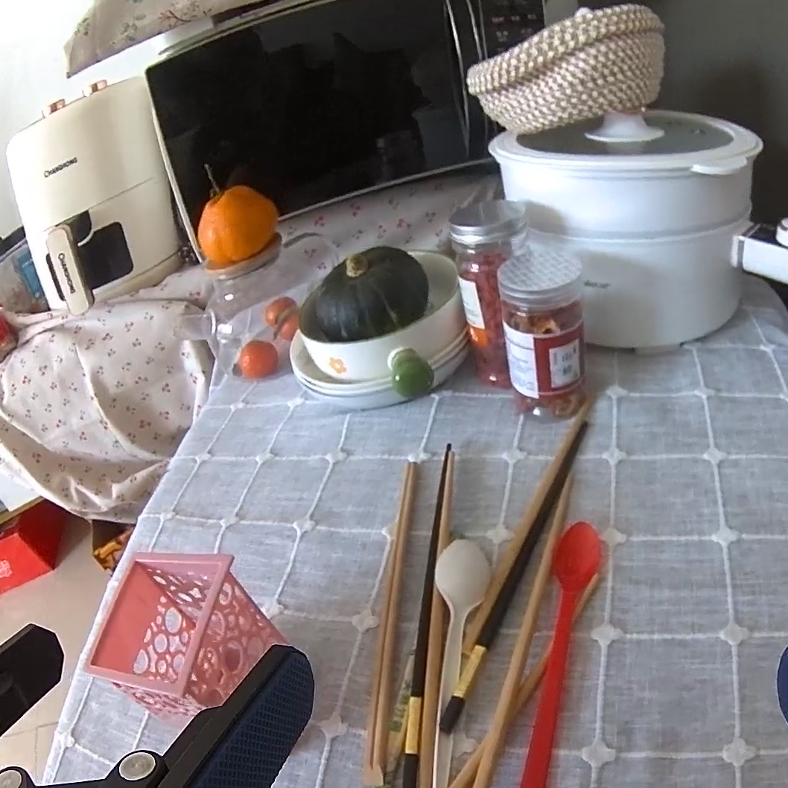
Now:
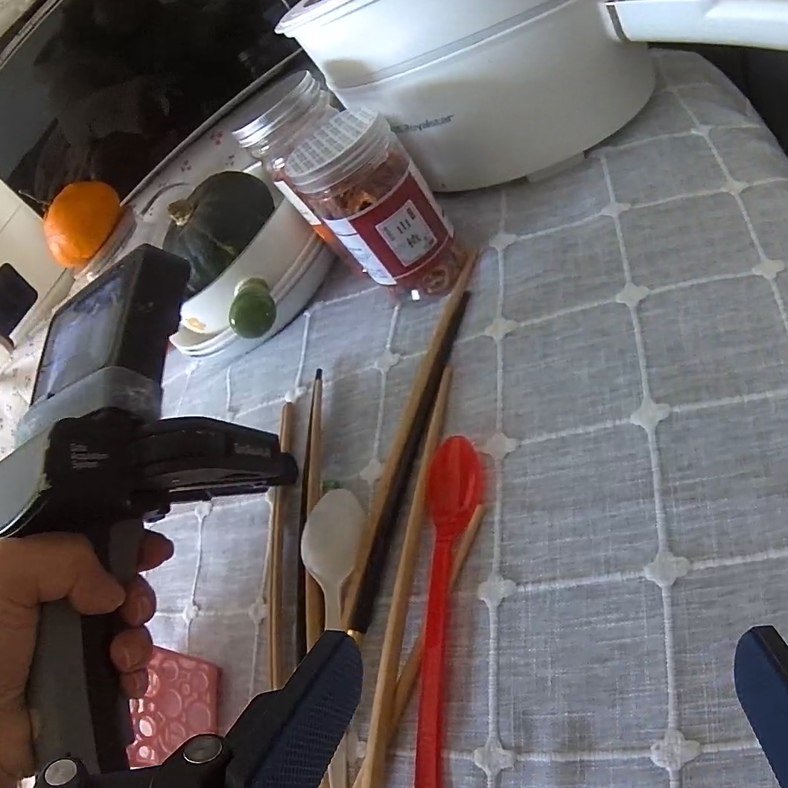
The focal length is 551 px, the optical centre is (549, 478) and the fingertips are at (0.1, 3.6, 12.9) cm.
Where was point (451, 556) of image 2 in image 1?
[573, 605]
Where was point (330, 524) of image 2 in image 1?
[462, 564]
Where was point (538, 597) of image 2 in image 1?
[640, 642]
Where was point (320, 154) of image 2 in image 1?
[532, 278]
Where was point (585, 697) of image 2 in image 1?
[674, 713]
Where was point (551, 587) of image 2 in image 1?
[650, 637]
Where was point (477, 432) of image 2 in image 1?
[594, 524]
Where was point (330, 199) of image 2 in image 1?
[524, 315]
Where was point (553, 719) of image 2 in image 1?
[648, 728]
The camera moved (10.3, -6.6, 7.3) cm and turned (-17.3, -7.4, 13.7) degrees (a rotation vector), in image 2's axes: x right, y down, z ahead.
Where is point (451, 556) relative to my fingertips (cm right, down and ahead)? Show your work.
Match in image 1: (573, 605)
Lens distortion: small
Corrected for the turn = (573, 605) rotated by (17.3, 7.4, -13.7) degrees = (653, 421)
Shift in x = 653 - 451 = 202 px
Pixels from centre = 653 - 549 = 104 px
Depth = (focal length * move right - pixels from centre * move ahead) / shift = (551 * 10.3 - 104 * 7.3) / 202 = (5675.3 - 759.2) / 202 = 4916.1 / 202 = 24.3 cm
Right of the camera = (x - centre x) * depth / focal length = (451 - 549) * 24.3 / 551 = -4.3 cm
Down from the camera = (y - centre y) * depth / focal length = (556 - 478) * 24.3 / 551 = 3.4 cm
Offset = (right, down, depth) - fingertips = (-4.3, 3.4, 24.3) - (0.1, 3.6, 12.9) = (-4.4, -0.2, 11.4) cm
If I closed now, would that point be between the fingertips? no
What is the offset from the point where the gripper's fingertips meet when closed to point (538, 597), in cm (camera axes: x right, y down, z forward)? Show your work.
Match in image 1: (640, 642)
Lens distortion: small
Corrected for the turn = (640, 642) rotated by (17.3, 7.4, -13.7) degrees = (727, 440)
Shift in x = 727 - 538 = 189 px
Pixels from centre = 727 - 549 = 178 px
Depth = (focal length * move right - pixels from centre * move ahead) / shift = (551 * 10.3 - 178 * 7.3) / 189 = (5675.3 - 1299.4) / 189 = 4375.9 / 189 = 23.2 cm
Right of the camera = (x - centre x) * depth / focal length = (538 - 549) * 23.2 / 551 = -0.5 cm
Down from the camera = (y - centre y) * depth / focal length = (597 - 478) * 23.2 / 551 = 5.0 cm
Offset = (right, down, depth) - fingertips = (-0.5, 5.0, 23.2) - (0.1, 3.6, 12.9) = (-0.6, 1.4, 10.3) cm
If I closed now, would that point be between the fingertips? no
